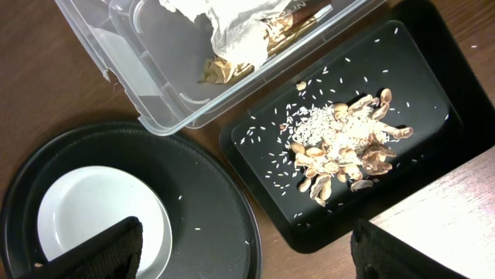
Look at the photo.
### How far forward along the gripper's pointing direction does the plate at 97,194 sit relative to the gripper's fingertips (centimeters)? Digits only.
20.7

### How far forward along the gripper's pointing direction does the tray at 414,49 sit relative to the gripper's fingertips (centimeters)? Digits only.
24.7

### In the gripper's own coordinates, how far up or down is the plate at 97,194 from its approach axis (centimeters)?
down 14.2

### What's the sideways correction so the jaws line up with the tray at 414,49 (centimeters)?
right 20.3

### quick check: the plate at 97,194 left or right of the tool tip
left

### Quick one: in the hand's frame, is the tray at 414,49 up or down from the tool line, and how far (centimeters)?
up 4.4

